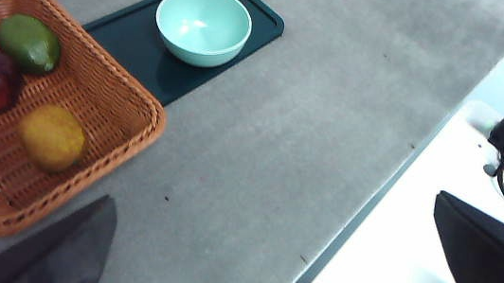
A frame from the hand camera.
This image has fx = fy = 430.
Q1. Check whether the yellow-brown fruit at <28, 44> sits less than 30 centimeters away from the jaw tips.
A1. No.

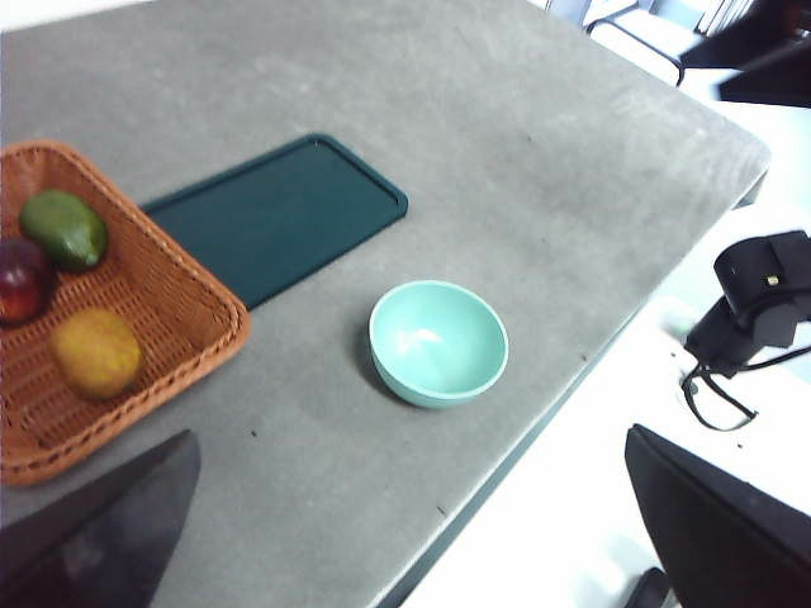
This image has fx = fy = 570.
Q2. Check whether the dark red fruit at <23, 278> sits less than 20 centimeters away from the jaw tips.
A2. No.

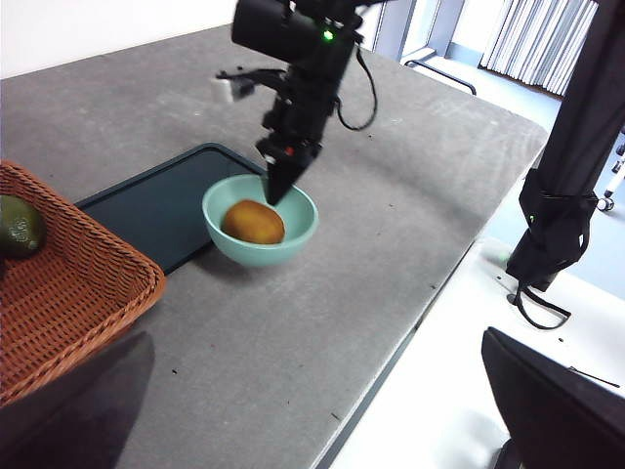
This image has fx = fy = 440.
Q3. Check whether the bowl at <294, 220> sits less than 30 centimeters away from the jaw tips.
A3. No.

